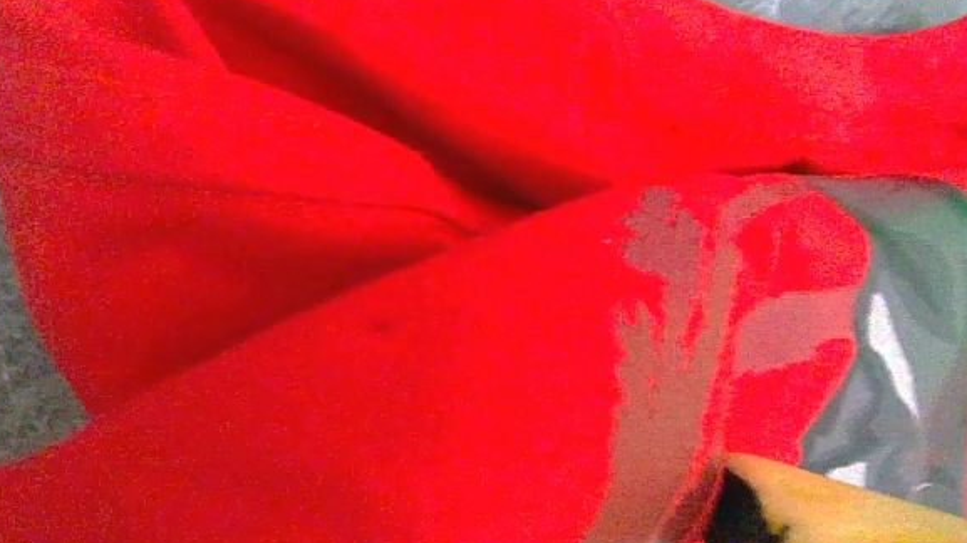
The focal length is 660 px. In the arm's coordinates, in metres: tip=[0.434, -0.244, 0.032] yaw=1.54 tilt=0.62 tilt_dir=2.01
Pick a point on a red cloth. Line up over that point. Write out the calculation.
Red cloth: pixel (268, 168)
Spot straight below the gripper: (461, 490)
Error right in the picture ≈ -0.022 m
Error up in the picture ≈ 0.046 m
Picture right, in the arm's axes = (cos(yaw), sin(yaw)) = (cos(1.54), sin(1.54)) = (0.031, 1.000)
Picture up, in the arm's axes = (-sin(yaw), cos(yaw)) = (-1.000, 0.031)
Move = error right × picture right + error up × picture up = -0.022 × (0.031, 1.000) + 0.046 × (-1.000, 0.031) = (-0.047, -0.021) m
Target = tip + move = (0.434, -0.244) + (-0.047, -0.021) = (0.387, -0.265) m
Length of the move = √((-0.047)² + (-0.021)²) = 0.051 m
Lined up to begin with (within 0.02 m)? 0.051 ≥ 0.02, so no
